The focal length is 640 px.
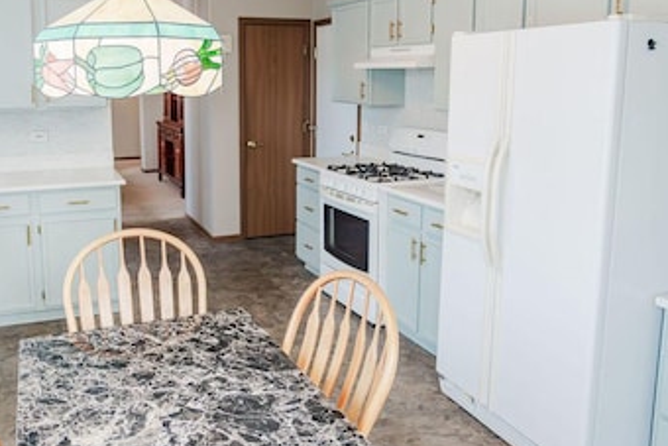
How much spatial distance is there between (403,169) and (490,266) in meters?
1.77

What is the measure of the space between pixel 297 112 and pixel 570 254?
3.99 m

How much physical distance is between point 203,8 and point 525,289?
425cm

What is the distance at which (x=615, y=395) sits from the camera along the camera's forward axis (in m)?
2.63

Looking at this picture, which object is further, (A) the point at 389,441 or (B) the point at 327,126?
(B) the point at 327,126

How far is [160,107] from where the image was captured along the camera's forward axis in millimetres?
10255

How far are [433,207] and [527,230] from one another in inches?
32.4

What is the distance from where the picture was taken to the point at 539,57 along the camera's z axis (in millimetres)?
2591

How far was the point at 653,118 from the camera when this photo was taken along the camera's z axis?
241cm

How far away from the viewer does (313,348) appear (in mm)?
2147

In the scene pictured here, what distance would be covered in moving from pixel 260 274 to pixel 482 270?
2539 mm

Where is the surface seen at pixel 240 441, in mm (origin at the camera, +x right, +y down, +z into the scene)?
(-228, 515, 1549)

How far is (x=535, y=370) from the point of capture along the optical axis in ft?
9.22

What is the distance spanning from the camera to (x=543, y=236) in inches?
106

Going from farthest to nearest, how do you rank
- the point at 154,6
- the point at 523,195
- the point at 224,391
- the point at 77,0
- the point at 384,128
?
the point at 384,128 → the point at 77,0 → the point at 523,195 → the point at 224,391 → the point at 154,6

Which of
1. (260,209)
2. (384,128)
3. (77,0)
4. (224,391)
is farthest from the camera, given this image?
(260,209)

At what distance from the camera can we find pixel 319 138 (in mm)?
6149

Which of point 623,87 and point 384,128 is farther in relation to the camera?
point 384,128

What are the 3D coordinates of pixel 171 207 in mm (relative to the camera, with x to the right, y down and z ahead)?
(-1969, -194, 7529)

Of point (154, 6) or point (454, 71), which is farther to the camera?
point (454, 71)

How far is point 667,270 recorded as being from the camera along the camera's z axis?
2.58 meters

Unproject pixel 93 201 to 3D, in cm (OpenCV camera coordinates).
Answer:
(-153, -14, 389)

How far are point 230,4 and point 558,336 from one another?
4266mm
